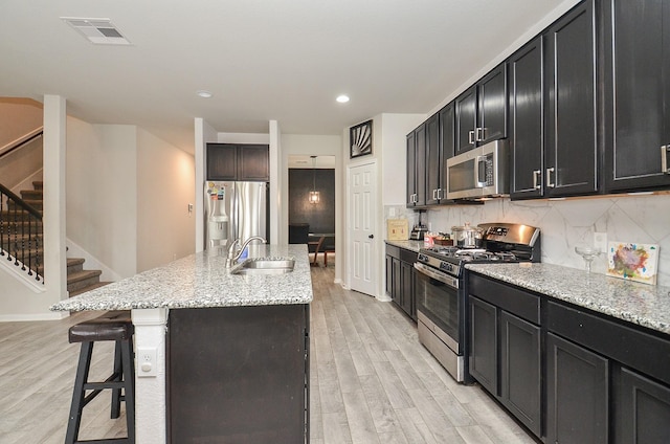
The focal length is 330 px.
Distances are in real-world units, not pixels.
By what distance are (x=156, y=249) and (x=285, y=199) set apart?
102 inches

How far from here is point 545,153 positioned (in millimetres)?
2008

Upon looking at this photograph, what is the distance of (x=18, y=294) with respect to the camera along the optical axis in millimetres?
3977

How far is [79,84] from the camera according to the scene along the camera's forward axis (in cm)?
371

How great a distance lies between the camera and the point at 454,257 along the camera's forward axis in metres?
2.58

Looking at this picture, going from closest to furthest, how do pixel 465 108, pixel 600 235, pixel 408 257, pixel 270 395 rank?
pixel 270 395
pixel 600 235
pixel 465 108
pixel 408 257

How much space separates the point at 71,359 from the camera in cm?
287

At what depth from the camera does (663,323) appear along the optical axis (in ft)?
3.57

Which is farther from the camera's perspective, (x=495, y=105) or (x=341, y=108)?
(x=341, y=108)

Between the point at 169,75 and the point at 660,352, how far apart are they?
4.16 m

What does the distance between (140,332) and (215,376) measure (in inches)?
14.3

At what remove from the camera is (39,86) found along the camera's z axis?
375cm

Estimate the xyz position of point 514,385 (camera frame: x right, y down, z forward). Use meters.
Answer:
(1.01, 0.93, 1.88)

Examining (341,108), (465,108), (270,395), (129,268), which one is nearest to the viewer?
(270,395)

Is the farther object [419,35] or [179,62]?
[179,62]

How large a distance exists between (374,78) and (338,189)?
2848mm

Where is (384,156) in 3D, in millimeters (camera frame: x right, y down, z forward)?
(728, -958, 4863)

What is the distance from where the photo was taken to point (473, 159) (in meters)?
2.73

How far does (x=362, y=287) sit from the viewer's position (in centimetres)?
523

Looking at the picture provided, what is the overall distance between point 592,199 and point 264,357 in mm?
2135

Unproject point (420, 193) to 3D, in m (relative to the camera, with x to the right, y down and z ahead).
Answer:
(1.09, -0.37, 4.26)

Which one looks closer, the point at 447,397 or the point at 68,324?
the point at 447,397

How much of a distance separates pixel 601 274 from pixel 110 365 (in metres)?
3.62
